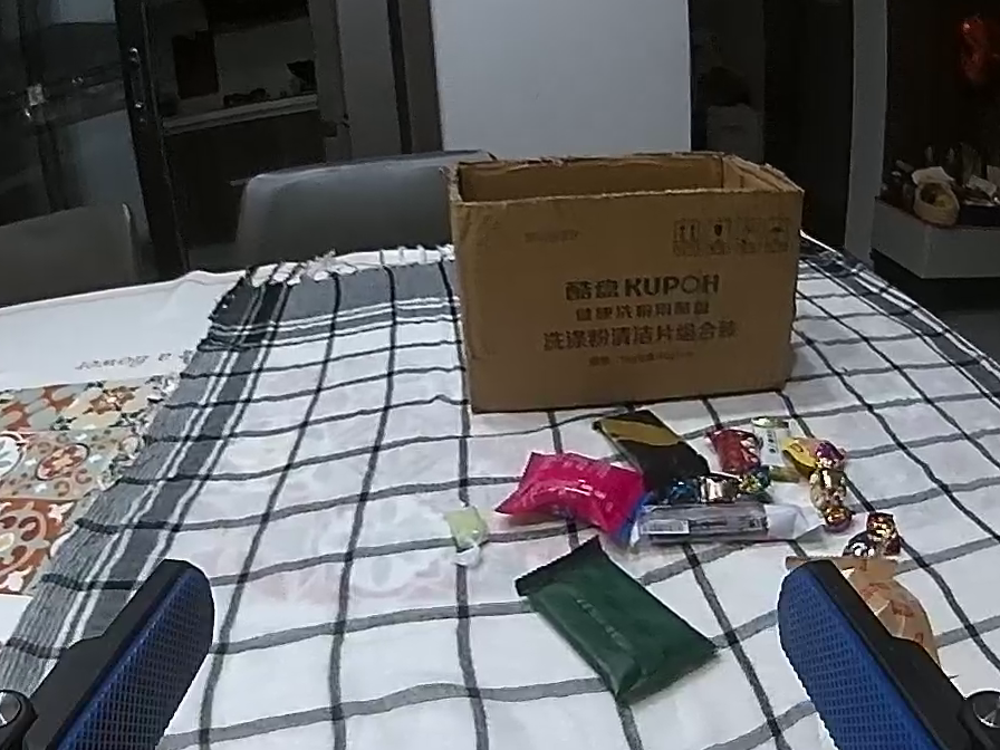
Is the long silver bar neither right of the centre nor in the exact middle of the photo?
(a) yes
(b) no
(b) no
Suppose the gripper picks items starting from the bottom of the frame and working up. Which of the pink packet at (571, 489) or the dark green packet at (616, 634) does it pick first?
(a) the dark green packet
(b) the pink packet
(a) the dark green packet
Scanning this image right to left, as in Arabic, would you reach the long silver bar after or before the centre?
(a) after
(b) before
(b) before
